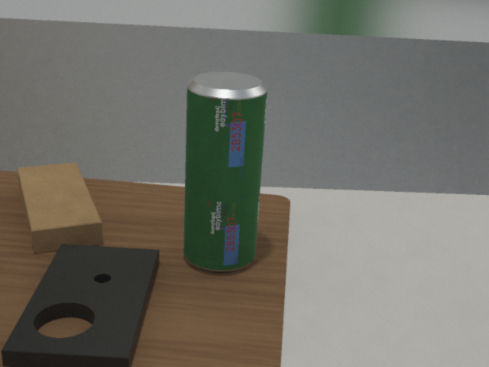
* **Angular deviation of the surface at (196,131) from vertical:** 0°
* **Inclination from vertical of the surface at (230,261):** 0°
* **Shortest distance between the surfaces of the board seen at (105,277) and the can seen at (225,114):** 1.8 cm
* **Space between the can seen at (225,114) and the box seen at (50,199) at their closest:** 6.2 cm
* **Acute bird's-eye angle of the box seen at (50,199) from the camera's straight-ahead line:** 23°
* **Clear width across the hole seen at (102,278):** 1.1 cm
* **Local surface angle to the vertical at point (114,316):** 90°
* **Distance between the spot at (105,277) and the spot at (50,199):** 11.0 cm
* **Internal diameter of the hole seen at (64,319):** 3.5 cm
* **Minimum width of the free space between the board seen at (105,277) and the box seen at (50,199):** 0.9 cm
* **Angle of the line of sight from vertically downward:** 66°
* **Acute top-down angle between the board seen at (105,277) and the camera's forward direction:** 0°
